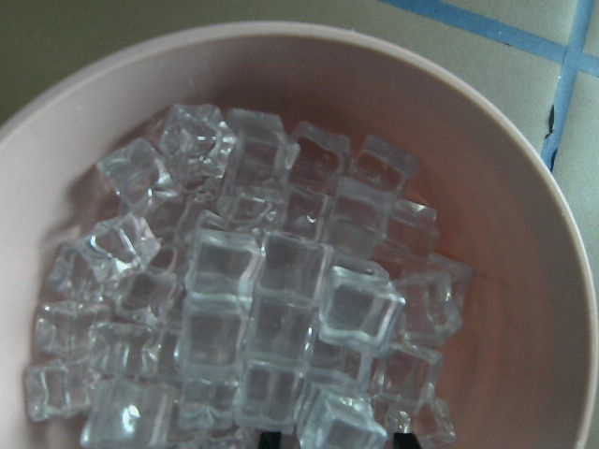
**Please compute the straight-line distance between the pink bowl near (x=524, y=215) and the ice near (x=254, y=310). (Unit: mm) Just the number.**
100

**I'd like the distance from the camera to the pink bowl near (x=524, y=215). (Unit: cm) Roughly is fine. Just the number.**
15

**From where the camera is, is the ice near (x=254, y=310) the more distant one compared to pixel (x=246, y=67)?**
Yes.

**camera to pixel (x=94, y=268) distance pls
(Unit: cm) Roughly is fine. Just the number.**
15

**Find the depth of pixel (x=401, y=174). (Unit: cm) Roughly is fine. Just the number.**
17

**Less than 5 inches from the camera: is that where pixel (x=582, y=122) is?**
No.

